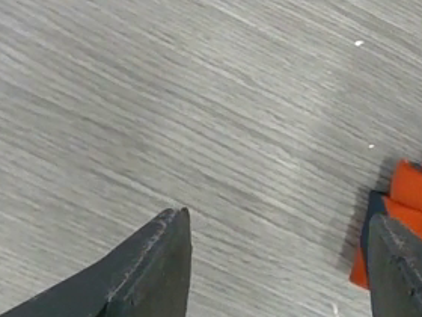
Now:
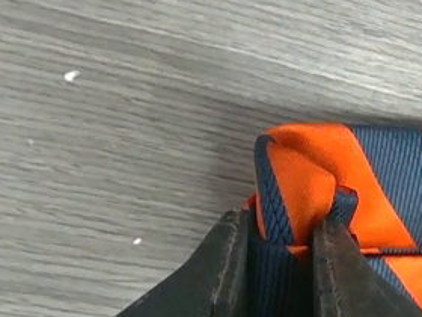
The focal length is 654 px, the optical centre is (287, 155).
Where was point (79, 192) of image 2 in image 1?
[346, 108]
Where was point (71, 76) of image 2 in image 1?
[358, 43]
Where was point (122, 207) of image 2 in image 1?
[367, 123]
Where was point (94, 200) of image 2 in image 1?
[353, 114]
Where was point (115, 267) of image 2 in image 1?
[355, 158]
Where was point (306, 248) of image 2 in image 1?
on the gripper
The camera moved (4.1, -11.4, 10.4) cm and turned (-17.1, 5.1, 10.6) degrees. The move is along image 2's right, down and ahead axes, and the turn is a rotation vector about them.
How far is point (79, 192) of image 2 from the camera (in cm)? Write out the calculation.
Same point in image 1: (346, 108)
Lens distortion: small
Corrected for the turn = (346, 108) rotated by (17.1, -5.1, -10.6) degrees = (260, -103)
Shift in y = -103 − 192 = -295 px
Pixels from centre = -103 − 155 = -258 px
Depth = (focal length × move down − pixels from centre × move ahead) ÷ shift = (654 × (-11.4) − (-258) × 10.4) ÷ (-295) = (-7455.6 − (-2683.2)) ÷ (-295) = -4772.4 ÷ (-295) = 16.2 cm
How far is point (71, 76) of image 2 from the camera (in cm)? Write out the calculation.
Same point in image 1: (358, 43)
Lens distortion: small
Corrected for the turn = (358, 43) rotated by (17.1, -5.1, -10.6) degrees = (260, -181)
Shift in y = -181 − 76 = -257 px
Pixels from centre = -181 − 155 = -336 px
Depth = (focal length × move down − pixels from centre × move ahead) ÷ shift = (654 × (-11.4) − (-336) × 10.4) ÷ (-257) = (-7455.6 − (-3494.4)) ÷ (-257) = -3961.2 ÷ (-257) = 15.4 cm
